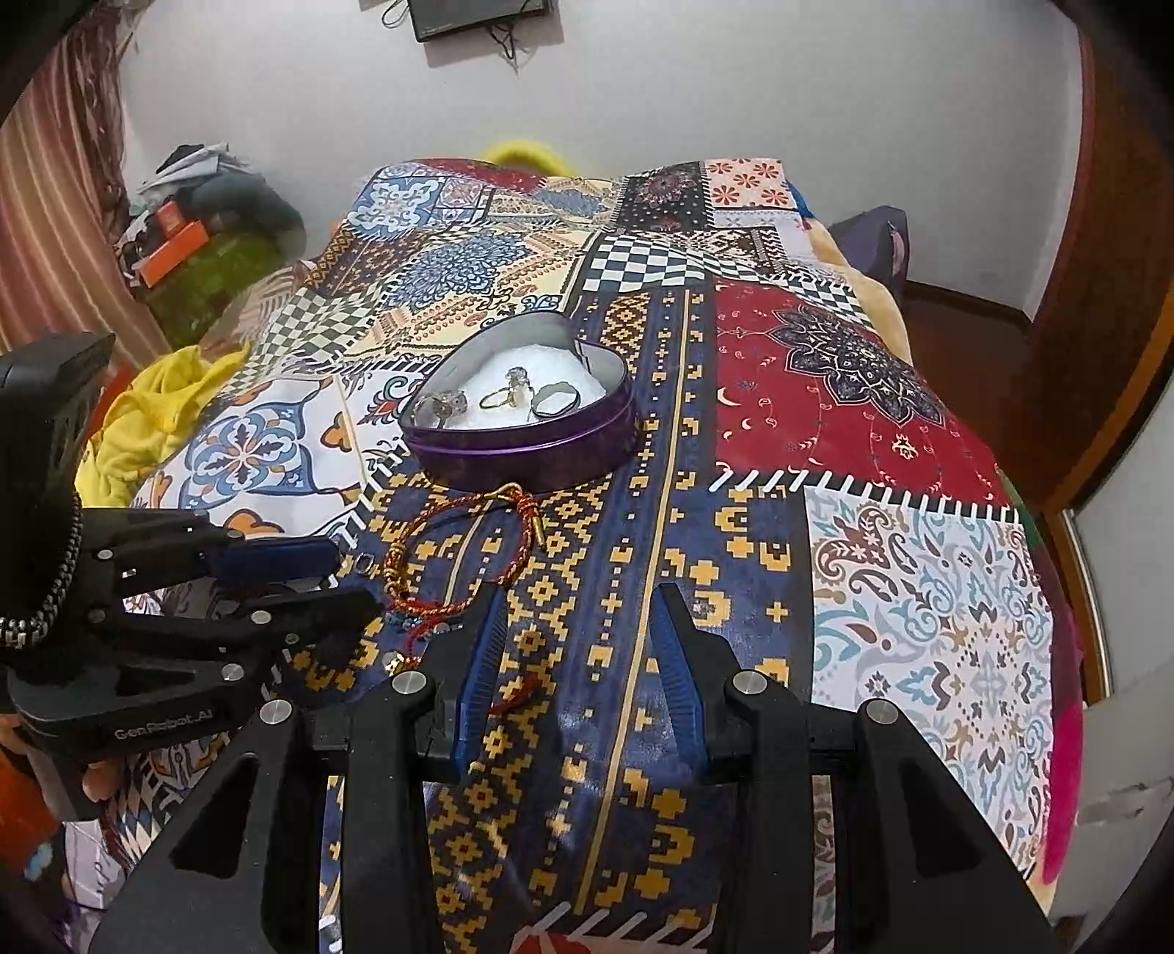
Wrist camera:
> For the heart-shaped purple box, is its width over 6 centimetres? True or false?
True.
> Can you tell how far the heart-shaped purple box is from the camera? [cm]
17.2
> How far from the camera would you say the patchwork bedspread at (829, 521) is? [cm]
14.3
